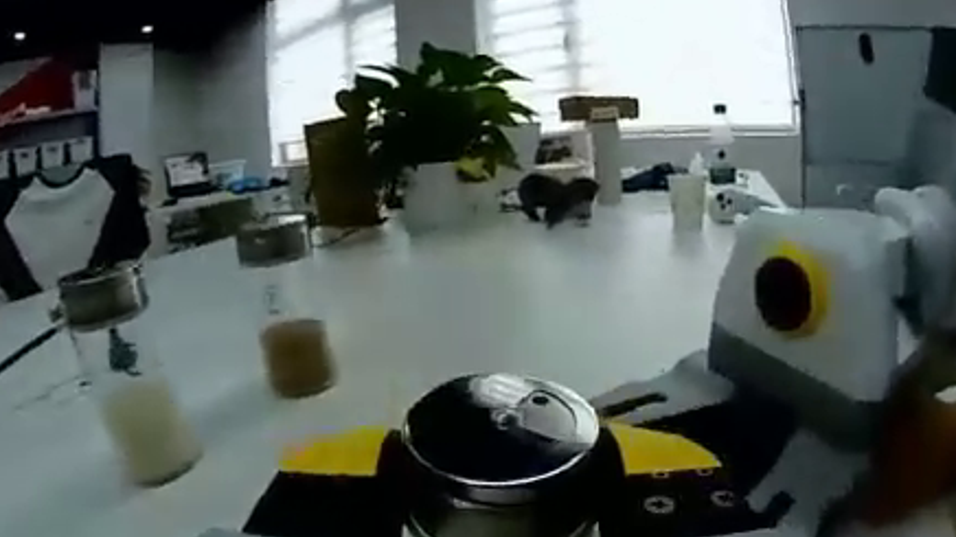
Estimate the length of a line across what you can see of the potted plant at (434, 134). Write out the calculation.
Physical size ≈ 29.5 cm
Opposite edges: (374, 165), (510, 95)
Size in pixels = sqrt((510 - 374)^2 + (165 - 95)^2) = 153 px
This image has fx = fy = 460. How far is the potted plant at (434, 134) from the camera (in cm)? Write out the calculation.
Distance from the camera = focal length * physical size / size in pixels = 460 * 29.5 / 153 = 88.7 cm
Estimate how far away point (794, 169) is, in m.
1.806
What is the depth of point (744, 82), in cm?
190.8
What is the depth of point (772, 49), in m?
1.796
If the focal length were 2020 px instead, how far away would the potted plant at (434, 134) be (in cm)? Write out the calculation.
Distance from the camera = focal length * physical size / size in pixels = 2020 * 29.5 / 153 = 389.5 cm
